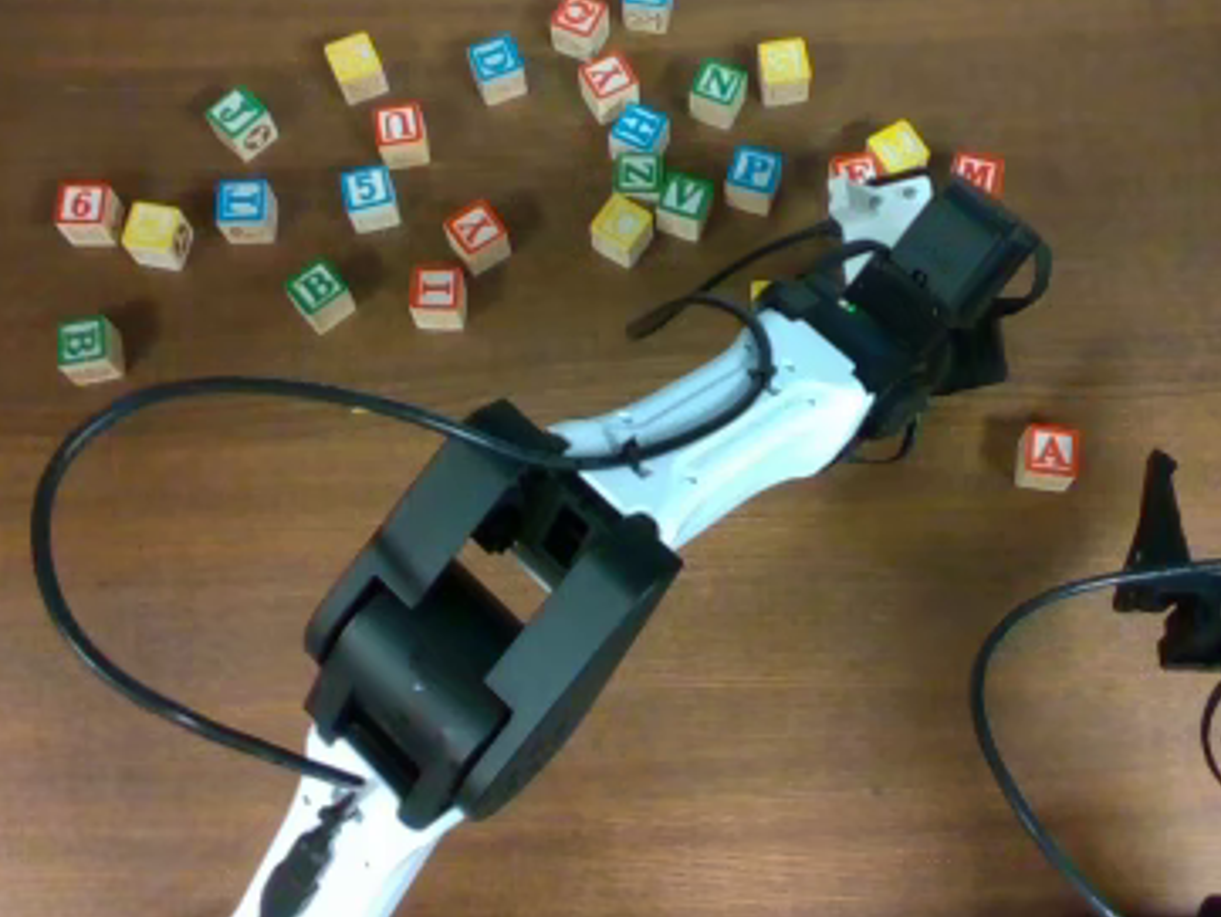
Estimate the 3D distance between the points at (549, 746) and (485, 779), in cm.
3.0
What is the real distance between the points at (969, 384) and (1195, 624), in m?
0.20
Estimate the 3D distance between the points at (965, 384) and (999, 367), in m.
0.02
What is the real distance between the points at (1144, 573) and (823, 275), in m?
0.20
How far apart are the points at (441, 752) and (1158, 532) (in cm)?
36.7
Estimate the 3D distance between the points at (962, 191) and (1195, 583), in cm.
21.0
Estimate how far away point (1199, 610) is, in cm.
70.2
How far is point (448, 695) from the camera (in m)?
0.53
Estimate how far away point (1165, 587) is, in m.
0.72
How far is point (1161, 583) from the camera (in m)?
0.71
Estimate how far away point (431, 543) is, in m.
0.54
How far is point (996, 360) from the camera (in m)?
0.85
